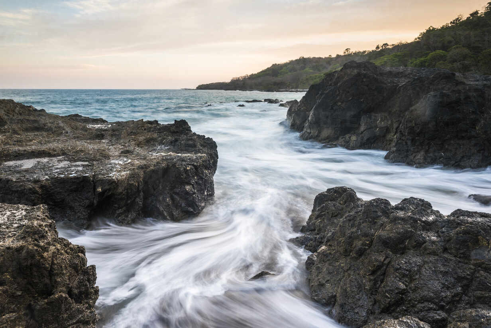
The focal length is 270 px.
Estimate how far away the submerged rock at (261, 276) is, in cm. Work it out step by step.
Edge pixels: (248, 280), (273, 273)
Actual size ≈ 34.5 cm
Size in the image = √((273 − 248)² + (280 − 273)²) = 26 px
Distance = focal length × actual size / size in the image = 270 × 34.5 / 26 = 358.3 cm
